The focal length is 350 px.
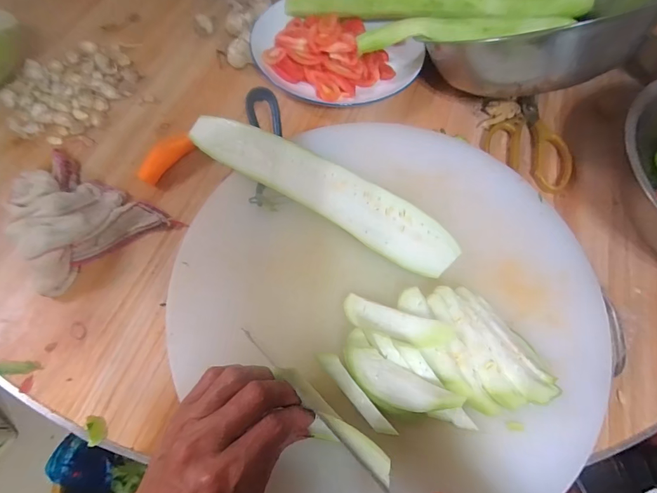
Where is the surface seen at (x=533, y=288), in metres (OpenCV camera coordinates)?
(0.203, 0.042, 0.353)

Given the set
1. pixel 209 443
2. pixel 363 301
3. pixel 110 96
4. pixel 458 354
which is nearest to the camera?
pixel 209 443

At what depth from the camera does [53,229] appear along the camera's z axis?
349 mm

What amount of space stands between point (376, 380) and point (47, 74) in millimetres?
592

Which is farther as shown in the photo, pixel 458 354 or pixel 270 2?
pixel 270 2

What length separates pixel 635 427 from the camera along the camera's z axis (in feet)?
1.10

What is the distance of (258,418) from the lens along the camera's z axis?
0.769 ft

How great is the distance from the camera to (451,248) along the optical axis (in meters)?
0.34

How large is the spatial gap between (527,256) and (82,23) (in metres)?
0.74

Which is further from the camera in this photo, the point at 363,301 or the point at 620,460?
the point at 620,460

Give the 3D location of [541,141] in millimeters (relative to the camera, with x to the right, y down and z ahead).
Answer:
(286, -141, 478)

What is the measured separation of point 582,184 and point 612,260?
4.17 inches

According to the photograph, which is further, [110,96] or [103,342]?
[110,96]

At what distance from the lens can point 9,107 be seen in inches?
18.16

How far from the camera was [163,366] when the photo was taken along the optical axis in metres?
0.34

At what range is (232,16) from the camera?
0.53 m

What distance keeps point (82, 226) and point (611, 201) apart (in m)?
0.62

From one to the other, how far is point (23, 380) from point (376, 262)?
13.86 inches

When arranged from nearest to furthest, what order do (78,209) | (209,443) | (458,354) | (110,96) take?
(209,443)
(458,354)
(78,209)
(110,96)

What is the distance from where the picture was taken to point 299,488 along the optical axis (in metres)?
0.28

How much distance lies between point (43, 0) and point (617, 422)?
952mm

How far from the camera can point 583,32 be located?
1.243 feet

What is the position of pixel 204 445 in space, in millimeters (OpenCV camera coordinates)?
(-77, 124, 220)
